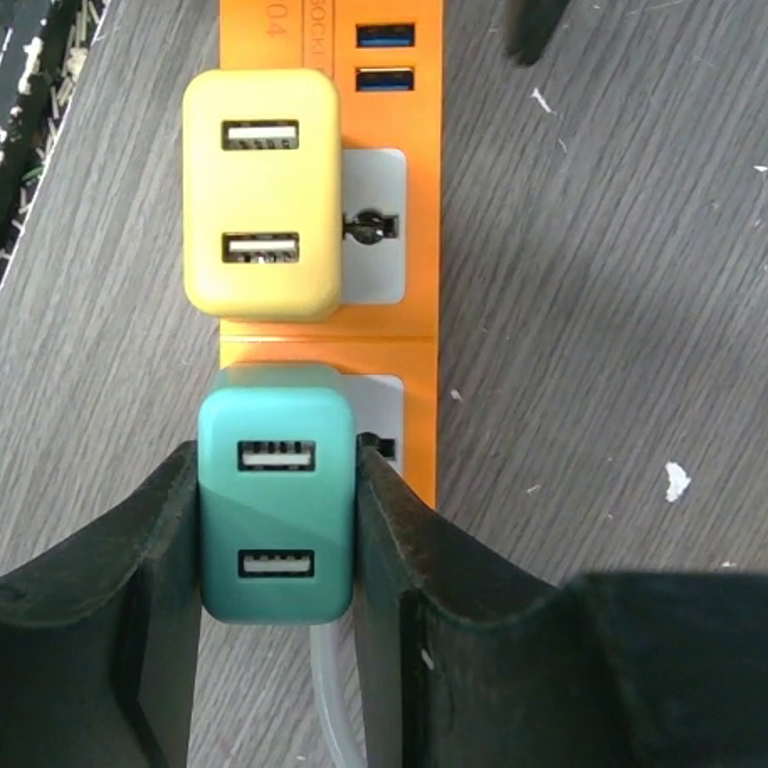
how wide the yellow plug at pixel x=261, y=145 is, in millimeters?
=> 25 millimeters
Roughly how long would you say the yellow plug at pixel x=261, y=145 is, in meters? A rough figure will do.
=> 0.04 meters
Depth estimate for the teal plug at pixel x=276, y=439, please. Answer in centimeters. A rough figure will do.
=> 12 centimeters
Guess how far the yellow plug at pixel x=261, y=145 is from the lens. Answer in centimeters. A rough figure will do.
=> 12 centimeters
